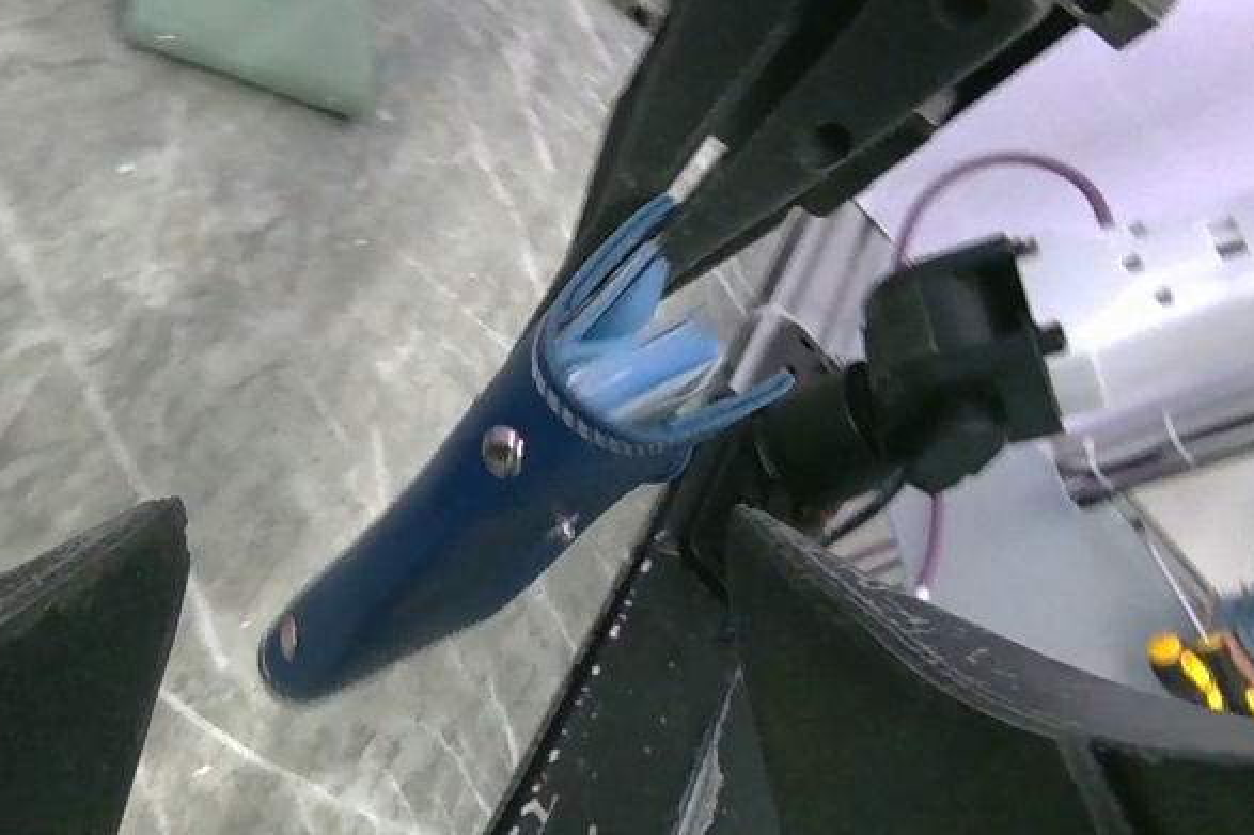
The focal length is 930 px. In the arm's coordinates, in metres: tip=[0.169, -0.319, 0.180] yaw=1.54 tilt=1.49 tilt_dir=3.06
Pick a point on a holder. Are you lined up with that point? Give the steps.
Holder: at (445, 539)
Where the gripper would land if lowered straight down: (452, 523)
Offset right in the image: about 0.001 m
Offset up in the image: about 0.000 m
Image right, in the arm's axes = (cos(yaw), sin(yaw)) = (cos(1.54), sin(1.54)) = (0.031, 1.000)
Image up, in the arm's axes = (-sin(yaw), cos(yaw)) = (-1.000, 0.031)
Move = offset right * image right + offset up * image up = 0.001 * (0.031, 1.000) + 0.000 * (-1.000, 0.031) = (0.000, 0.001) m
New position = tip + move = (0.169, -0.319) + (0.000, 0.001) = (0.169, -0.318) m
Length of the move = sqrt(0.000^2 + 0.001^2) = 0.001 m
Lined up (within 0.02 m)? 0.001 < 0.02, so yes
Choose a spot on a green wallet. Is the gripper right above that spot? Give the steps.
Green wallet: at (251, 28)
Where the gripper would land if lowered straight down: (452, 523)
Offset right in the image: about -0.030 m
Offset up in the image: about 0.276 m
Image right, in the arm's axes = (cos(yaw), sin(yaw)) = (cos(1.54), sin(1.54)) = (0.031, 1.000)
Image up, in the arm's axes = (-sin(yaw), cos(yaw)) = (-1.000, 0.031)
Move = offset right * image right + offset up * image up = -0.030 * (0.031, 1.000) + 0.276 * (-1.000, 0.031) = (-0.277, -0.021) m
New position = tip + move = (0.169, -0.319) + (-0.277, -0.021) = (-0.108, -0.340) m
Length of the move = sqrt((-0.277)^2 + (-0.021)^2) = 0.278 m
Lined up (within 0.02 m)? 0.278 >= 0.02, so no
